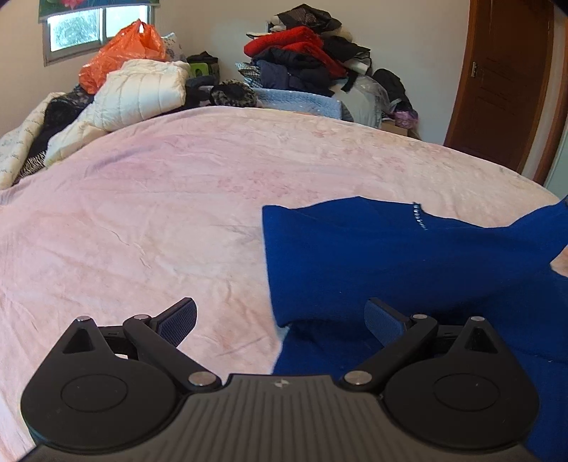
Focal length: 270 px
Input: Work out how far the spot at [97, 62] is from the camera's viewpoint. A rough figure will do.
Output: 62 cm
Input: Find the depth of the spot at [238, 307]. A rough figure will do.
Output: 22 cm
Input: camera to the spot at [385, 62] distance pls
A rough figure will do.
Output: 175 cm
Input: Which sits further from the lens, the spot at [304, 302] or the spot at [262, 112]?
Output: the spot at [262, 112]
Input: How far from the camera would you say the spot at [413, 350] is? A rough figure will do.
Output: 7 cm
